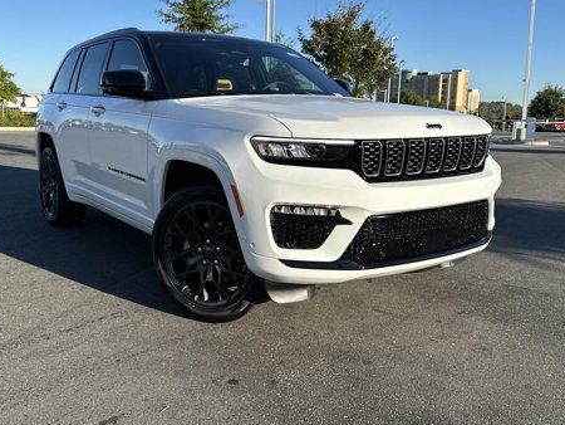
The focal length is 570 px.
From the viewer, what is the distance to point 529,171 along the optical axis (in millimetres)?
12399

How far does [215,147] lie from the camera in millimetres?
3190

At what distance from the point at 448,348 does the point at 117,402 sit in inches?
73.2

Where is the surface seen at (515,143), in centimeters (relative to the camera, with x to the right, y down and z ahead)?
(1016, -300, 2510)

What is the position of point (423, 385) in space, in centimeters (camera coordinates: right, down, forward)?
(71, 87, 293)

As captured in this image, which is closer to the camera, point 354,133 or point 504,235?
point 354,133

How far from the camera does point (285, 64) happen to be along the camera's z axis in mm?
4853

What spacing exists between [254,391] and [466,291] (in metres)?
2.17

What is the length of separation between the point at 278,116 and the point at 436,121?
0.97m

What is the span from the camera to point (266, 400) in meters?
2.76

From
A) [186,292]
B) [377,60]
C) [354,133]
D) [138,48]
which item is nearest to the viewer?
[354,133]

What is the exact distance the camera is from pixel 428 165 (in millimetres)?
3338

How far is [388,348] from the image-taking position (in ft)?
10.9

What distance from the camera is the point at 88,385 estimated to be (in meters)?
2.83

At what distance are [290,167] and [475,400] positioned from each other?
144 cm

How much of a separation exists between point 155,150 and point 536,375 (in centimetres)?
264

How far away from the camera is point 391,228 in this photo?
310cm

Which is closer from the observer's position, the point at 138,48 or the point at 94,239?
the point at 138,48

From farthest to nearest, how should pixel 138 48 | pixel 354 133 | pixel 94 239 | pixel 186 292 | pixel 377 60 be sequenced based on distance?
pixel 377 60 > pixel 94 239 > pixel 138 48 > pixel 186 292 > pixel 354 133

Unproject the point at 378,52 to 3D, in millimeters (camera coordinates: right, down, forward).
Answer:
(3981, -6646, 23530)

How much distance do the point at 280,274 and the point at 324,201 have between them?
44 centimetres

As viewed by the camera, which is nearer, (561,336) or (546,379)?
(546,379)

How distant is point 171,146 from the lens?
3591 mm
